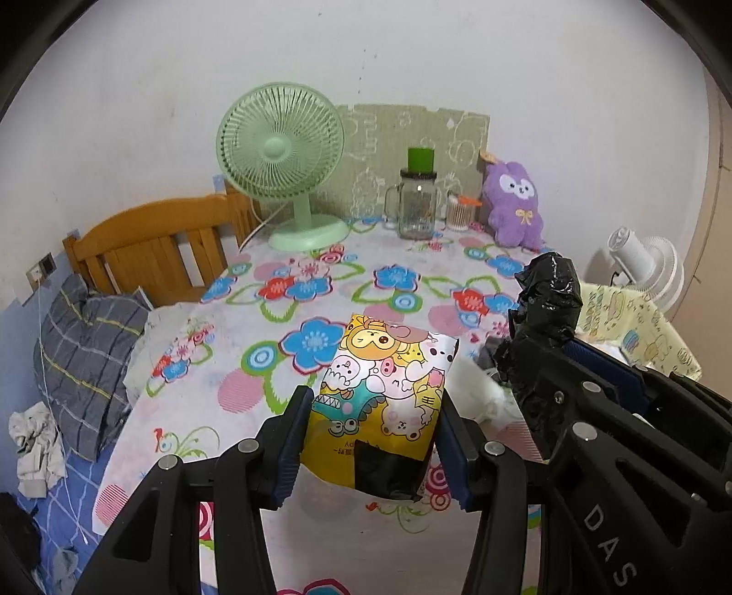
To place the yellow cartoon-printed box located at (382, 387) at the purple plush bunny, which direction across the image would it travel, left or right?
Right
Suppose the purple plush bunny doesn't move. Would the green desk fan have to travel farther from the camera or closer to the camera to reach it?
Farther
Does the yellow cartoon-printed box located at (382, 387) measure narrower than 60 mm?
Yep
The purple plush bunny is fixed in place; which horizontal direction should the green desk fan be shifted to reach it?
Right
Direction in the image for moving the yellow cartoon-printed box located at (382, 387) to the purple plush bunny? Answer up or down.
Up
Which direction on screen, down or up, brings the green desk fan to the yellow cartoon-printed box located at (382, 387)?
Down
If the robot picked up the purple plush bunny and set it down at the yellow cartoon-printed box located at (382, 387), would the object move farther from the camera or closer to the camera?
Closer
